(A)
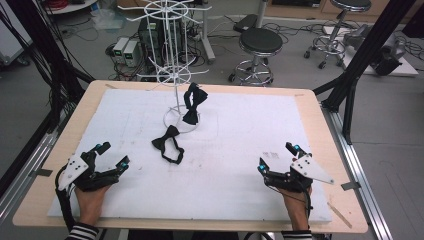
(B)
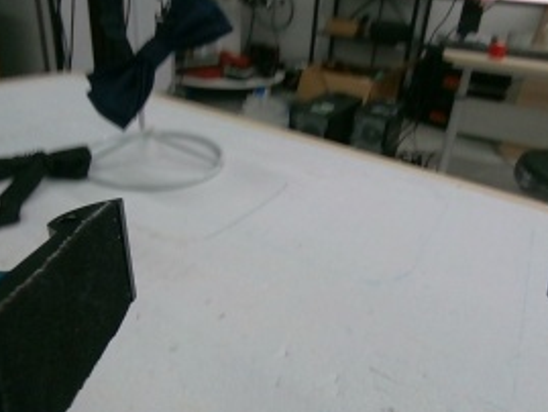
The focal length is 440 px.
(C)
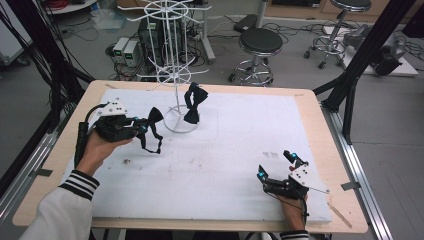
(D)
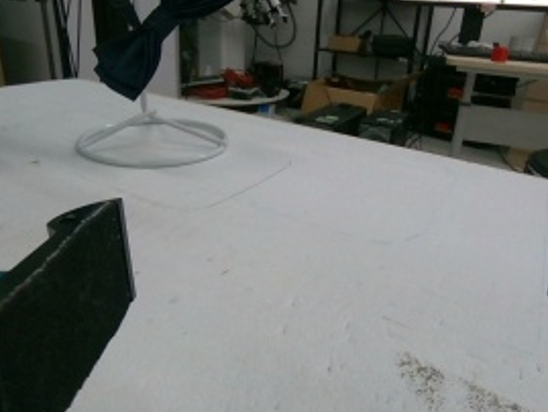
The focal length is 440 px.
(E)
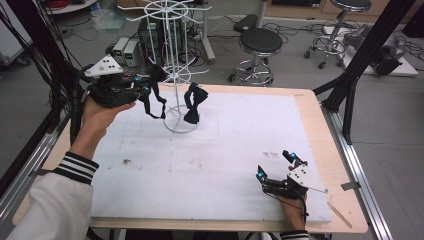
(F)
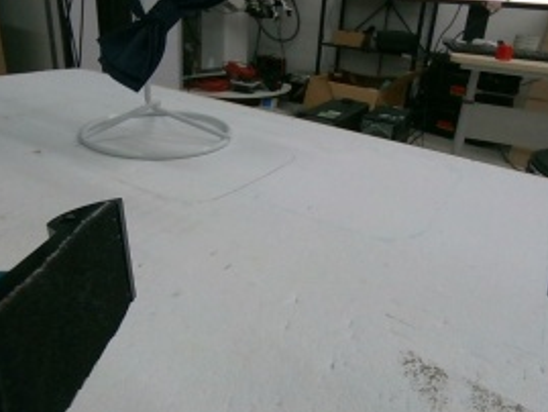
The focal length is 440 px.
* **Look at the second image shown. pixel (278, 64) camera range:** 10.5 ft
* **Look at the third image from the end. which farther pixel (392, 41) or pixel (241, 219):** pixel (392, 41)
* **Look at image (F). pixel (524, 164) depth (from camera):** 7.5 ft
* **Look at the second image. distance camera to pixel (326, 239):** 1.1 ft
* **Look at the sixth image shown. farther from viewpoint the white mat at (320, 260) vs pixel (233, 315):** the white mat at (320, 260)
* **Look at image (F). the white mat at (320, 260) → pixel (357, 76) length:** 9.0 ft
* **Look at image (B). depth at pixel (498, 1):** 4.9 ft
